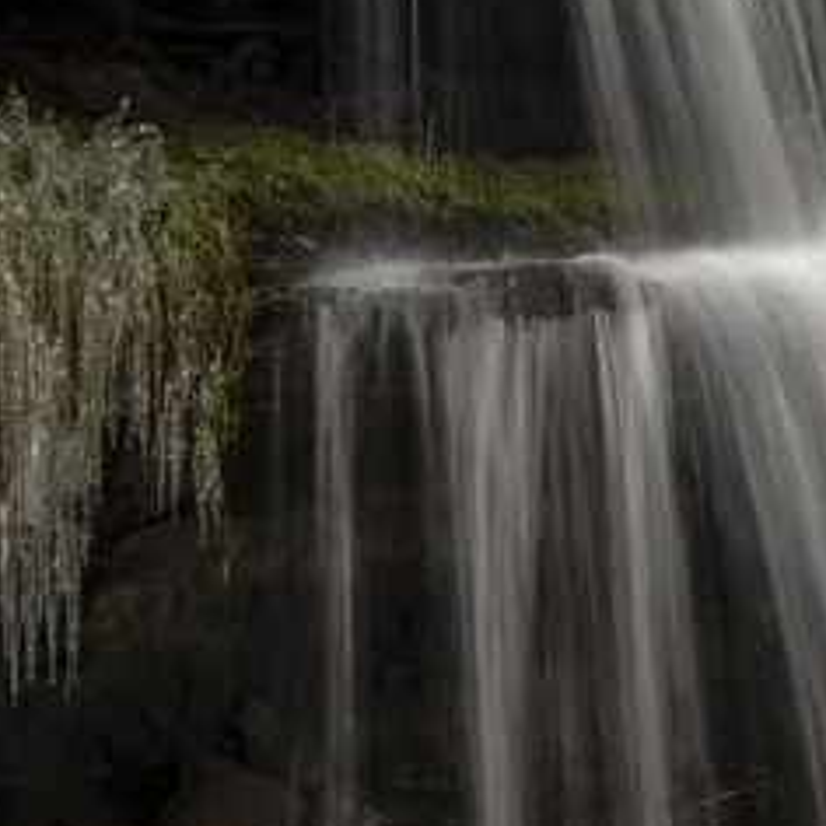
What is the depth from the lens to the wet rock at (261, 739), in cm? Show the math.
Edge pixels: (256, 695), (258, 769)
True span across the view ~ 20.2 cm
Span in pixels = sqrt((258 - 256)**2 + (769 - 695)**2) = 74 px
Focal length ~ 1450 px
Distance from the camera = focal length * true span / span in pixels = 1450 * 20.2 / 74 = 395.8 cm
